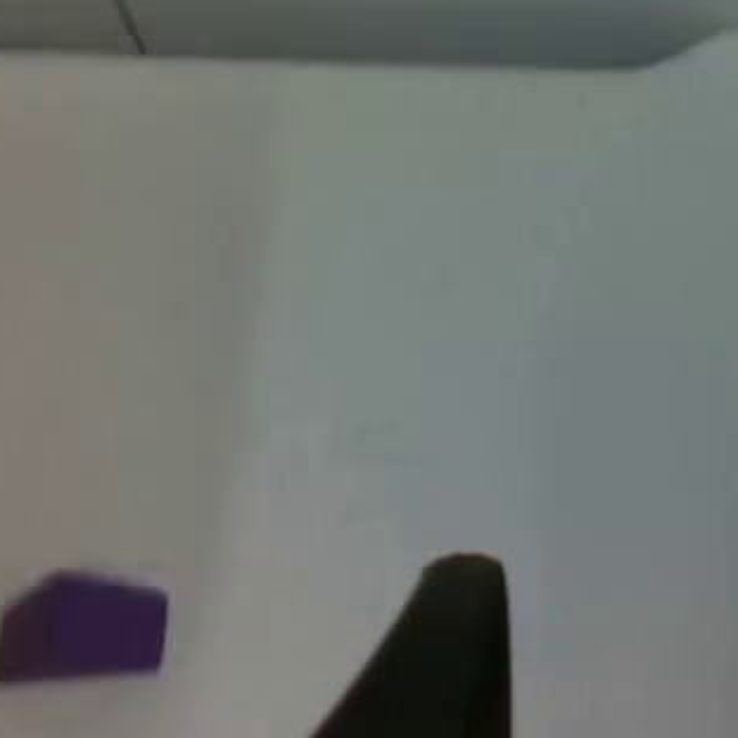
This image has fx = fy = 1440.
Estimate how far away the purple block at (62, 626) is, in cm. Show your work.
True span: about 5.6 cm
Endpoints: (1, 626), (164, 626)
Span in the image = 164 - 1 = 163 px
Depth = focal length * true span / span in the image = 1440 * 5.6 / 163 = 49.5 cm
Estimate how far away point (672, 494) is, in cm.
52.8
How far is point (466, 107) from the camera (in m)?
0.653
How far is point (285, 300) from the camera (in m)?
0.593
